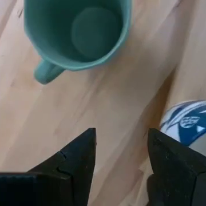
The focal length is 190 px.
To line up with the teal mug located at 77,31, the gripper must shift left.
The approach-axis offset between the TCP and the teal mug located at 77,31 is 0.16 metres.
